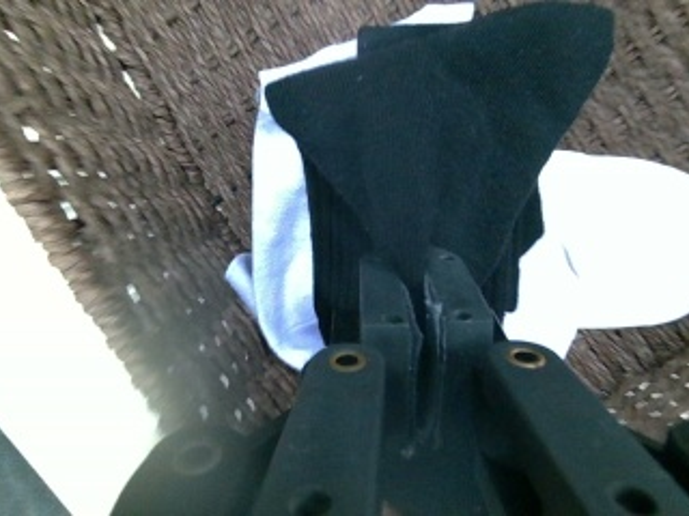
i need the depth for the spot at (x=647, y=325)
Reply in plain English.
It's 22.0 centimetres away.
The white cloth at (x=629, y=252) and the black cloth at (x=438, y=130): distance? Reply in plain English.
Around 12.1 centimetres, point to point.
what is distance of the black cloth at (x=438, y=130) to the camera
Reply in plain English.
15.0 centimetres.
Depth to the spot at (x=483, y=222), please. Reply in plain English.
Around 14.4 centimetres.
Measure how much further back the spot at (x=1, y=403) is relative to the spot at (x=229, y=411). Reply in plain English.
My estimate is 12.8 centimetres.
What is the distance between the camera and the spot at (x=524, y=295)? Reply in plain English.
20.3 centimetres.
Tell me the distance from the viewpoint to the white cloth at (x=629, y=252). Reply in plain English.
It's roughly 20.7 centimetres from the lens.
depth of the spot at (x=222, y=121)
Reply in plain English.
That's 22.4 centimetres.
